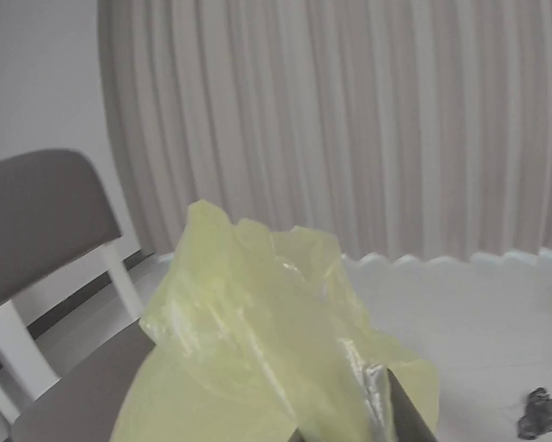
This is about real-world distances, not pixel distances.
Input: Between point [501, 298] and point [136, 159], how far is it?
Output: 2298 mm
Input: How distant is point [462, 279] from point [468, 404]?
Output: 660 mm
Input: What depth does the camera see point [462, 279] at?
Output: 1043 mm
